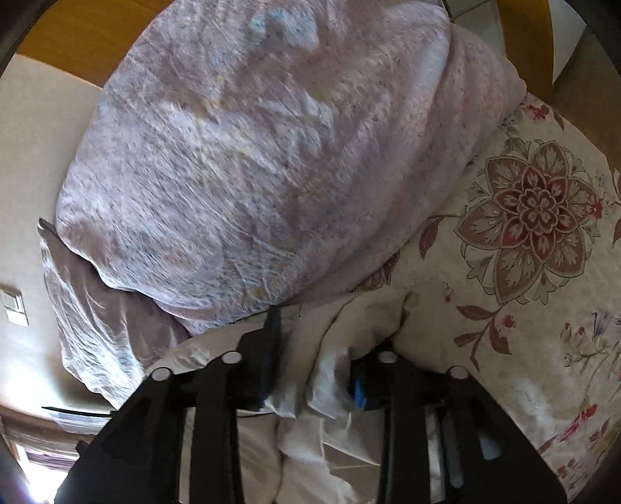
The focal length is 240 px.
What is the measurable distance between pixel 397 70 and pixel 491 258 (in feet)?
0.593

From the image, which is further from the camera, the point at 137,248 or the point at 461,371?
the point at 137,248

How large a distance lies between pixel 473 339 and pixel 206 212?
0.822 feet

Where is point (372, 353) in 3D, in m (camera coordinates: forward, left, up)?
(0.083, -0.024, -0.039)

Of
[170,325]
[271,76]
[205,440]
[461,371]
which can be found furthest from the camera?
[170,325]

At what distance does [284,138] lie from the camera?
13.7 centimetres

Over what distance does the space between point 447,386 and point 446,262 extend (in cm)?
17.0

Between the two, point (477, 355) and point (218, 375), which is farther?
point (477, 355)

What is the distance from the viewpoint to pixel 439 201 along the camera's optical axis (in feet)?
0.658

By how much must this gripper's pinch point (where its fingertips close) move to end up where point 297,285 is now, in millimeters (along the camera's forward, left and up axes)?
(116, 14, 0)

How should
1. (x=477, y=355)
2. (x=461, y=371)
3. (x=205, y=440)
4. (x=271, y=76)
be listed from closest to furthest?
(x=205, y=440) → (x=461, y=371) → (x=271, y=76) → (x=477, y=355)

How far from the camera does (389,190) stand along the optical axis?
0.608ft

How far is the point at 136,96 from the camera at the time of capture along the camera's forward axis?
0.111 metres

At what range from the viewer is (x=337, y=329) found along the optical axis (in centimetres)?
9.0

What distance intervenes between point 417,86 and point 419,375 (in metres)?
0.183

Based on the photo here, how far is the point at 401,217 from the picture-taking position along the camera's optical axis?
7.99 inches

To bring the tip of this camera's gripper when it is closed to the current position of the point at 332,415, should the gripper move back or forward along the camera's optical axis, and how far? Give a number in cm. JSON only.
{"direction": "back", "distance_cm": 4.6}

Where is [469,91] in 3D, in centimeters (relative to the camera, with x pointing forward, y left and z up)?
(14.0, -14.3, 14.2)

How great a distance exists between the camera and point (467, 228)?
19.6 centimetres

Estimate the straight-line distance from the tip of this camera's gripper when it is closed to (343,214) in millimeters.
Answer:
99

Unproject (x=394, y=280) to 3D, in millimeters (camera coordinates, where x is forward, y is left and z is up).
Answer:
(227, -86, -29)

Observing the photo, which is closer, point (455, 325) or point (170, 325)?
point (455, 325)

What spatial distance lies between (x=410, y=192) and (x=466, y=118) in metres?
0.093

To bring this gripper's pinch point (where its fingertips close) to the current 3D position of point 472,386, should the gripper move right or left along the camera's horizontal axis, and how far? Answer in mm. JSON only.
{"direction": "right", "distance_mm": 53}

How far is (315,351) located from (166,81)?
187mm

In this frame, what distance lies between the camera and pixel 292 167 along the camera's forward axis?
0.499 ft

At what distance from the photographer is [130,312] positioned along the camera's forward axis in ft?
0.846
